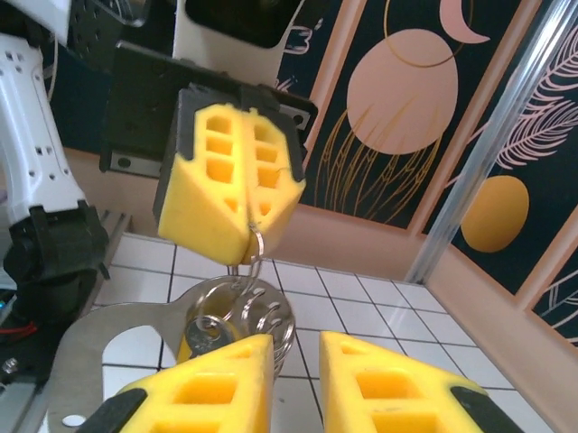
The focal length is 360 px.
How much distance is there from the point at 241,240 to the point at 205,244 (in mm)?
15

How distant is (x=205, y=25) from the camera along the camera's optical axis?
0.15 meters

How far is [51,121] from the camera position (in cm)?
40.1

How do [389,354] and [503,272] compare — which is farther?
[503,272]

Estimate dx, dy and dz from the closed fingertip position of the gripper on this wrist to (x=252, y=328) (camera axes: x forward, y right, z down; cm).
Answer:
(3.5, -1.5, 0.4)

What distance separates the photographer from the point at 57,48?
0.58m

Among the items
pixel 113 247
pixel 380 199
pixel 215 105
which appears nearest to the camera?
pixel 215 105

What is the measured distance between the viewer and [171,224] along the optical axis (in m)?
0.13

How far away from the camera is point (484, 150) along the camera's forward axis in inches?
32.08

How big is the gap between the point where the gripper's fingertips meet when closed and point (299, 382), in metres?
0.43

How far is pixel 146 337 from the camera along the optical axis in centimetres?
46.3

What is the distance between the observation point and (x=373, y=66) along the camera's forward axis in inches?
27.73

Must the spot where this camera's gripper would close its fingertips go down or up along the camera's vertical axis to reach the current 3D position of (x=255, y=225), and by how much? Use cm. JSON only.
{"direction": "up", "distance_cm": 3.3}

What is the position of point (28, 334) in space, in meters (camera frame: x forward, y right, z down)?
(0.400, -0.295, 0.129)

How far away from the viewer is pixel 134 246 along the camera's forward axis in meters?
0.64

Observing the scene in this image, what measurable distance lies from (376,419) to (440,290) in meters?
0.93

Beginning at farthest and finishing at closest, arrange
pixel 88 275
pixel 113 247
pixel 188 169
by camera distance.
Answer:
pixel 113 247 > pixel 88 275 > pixel 188 169

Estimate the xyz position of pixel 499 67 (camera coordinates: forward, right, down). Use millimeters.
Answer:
(756, 452, -328)

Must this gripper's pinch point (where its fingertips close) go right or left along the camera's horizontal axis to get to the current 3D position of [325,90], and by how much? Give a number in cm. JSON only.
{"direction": "right", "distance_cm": 7.1}

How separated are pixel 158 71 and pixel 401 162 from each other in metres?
0.73

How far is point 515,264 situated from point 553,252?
0.08 metres

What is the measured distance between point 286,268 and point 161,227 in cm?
62.4

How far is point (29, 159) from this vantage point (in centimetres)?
37.0

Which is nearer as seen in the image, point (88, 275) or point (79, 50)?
point (79, 50)

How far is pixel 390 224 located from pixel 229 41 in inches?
30.43

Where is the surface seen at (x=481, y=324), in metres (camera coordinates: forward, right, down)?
(0.767, 0.418, 0.226)
